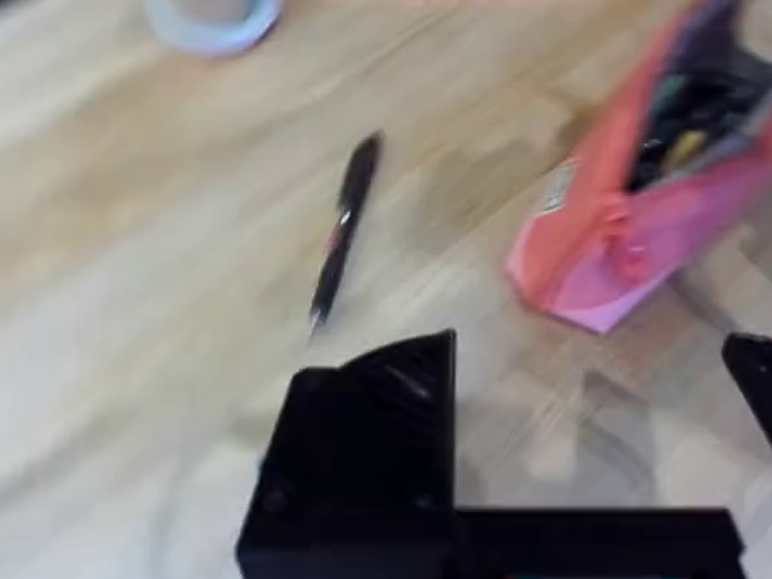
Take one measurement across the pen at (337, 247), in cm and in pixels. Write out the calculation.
Real size ≈ 13.3 cm
Edges: (311, 331), (372, 135)
Apparent size = √((372 - 311)² + (331 - 135)²) = 205 px
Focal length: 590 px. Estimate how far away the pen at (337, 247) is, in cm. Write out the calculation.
Distance from the camera = focal length × real size / apparent size = 590 × 13.3 / 205 = 38.3 cm
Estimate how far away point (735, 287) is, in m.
0.390
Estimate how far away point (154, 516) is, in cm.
31.2
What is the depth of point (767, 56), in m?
0.450
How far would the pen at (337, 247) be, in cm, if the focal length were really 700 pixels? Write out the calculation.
Distance from the camera = focal length × real size / apparent size = 700 × 13.3 / 205 = 45.4 cm
